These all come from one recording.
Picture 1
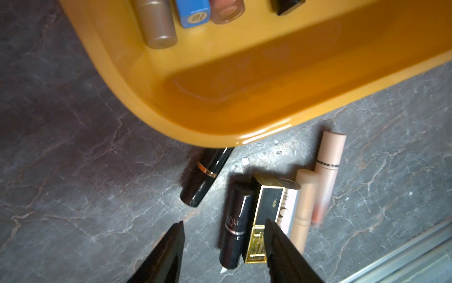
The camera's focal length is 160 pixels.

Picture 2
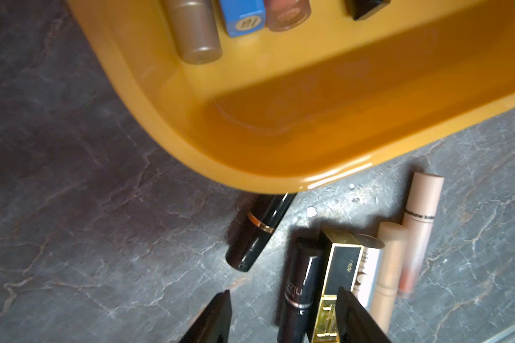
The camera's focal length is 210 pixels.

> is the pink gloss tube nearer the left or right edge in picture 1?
right
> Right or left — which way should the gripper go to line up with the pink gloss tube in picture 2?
right
